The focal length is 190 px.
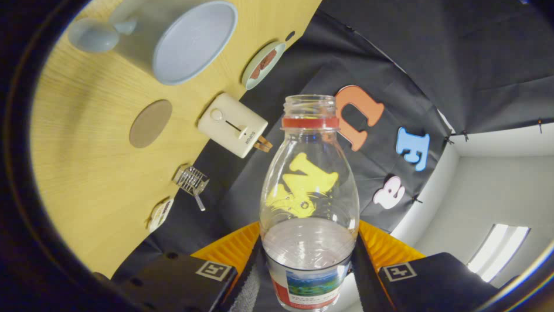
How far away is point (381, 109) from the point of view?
3.043ft

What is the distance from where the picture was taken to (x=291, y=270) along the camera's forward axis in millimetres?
94

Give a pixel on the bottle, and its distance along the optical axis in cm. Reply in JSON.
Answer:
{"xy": [309, 209], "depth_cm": 9.2}

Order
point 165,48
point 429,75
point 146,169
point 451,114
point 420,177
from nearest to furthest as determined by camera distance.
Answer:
1. point 165,48
2. point 146,169
3. point 429,75
4. point 451,114
5. point 420,177

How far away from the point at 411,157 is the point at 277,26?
119.0cm

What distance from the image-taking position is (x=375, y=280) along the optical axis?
6.1 centimetres

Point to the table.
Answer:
[81, 162]

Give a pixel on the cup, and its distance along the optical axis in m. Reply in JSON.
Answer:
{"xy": [174, 33], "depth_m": 0.079}

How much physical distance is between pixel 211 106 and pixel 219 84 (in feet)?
0.226

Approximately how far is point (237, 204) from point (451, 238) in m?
1.990

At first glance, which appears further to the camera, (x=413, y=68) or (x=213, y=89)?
(x=413, y=68)

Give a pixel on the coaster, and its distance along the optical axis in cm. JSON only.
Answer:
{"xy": [150, 123], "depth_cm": 28.4}

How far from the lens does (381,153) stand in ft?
3.277

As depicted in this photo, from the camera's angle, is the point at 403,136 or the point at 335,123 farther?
the point at 403,136

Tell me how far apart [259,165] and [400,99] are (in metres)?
0.905

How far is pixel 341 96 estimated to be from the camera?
86.5 centimetres

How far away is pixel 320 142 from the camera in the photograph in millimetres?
95

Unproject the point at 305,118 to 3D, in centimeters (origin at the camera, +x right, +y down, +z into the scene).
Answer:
(1.4, -2.1, 9.2)

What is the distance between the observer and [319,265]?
3.54 inches

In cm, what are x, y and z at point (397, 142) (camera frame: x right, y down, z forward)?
(73.1, -8.6, 100.4)

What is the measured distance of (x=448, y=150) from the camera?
1.244m
